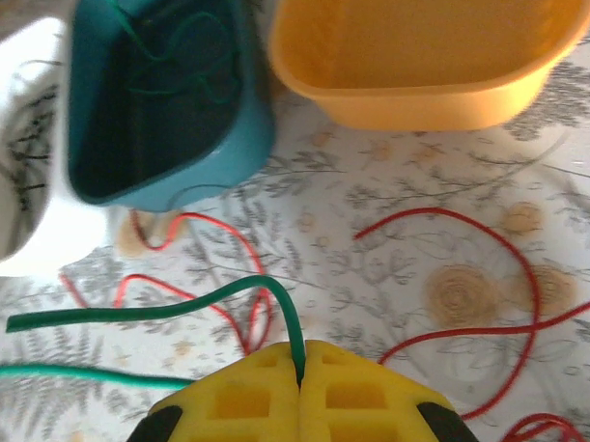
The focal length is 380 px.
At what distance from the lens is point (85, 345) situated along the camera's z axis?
31.6cm

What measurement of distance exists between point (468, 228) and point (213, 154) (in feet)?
0.513

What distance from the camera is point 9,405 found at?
1.100 ft

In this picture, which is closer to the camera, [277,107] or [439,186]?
[439,186]

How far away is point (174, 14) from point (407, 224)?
1.018 feet

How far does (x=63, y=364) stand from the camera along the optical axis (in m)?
0.321

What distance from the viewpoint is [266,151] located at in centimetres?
27.0

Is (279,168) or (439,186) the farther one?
(279,168)

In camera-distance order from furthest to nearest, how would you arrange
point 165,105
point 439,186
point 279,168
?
point 165,105
point 279,168
point 439,186

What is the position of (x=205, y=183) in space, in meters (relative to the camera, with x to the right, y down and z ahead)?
(-0.063, -0.026, 0.262)

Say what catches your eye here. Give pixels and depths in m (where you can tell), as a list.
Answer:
- orange bin [417, 94]: 0.183 m
- tabletop [369, 277]: 0.235 m
- green cable [176, 311]
- teal bin [253, 132]: 0.242 m
- red cable [436, 211]

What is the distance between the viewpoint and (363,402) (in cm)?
7.2

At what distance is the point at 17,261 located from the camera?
288 millimetres

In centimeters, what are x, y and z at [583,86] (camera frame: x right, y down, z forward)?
(16.5, -7.7, 21.3)

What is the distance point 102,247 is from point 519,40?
0.357 metres

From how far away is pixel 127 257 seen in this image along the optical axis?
0.322 meters

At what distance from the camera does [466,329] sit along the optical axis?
206mm

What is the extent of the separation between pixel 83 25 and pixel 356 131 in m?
0.271
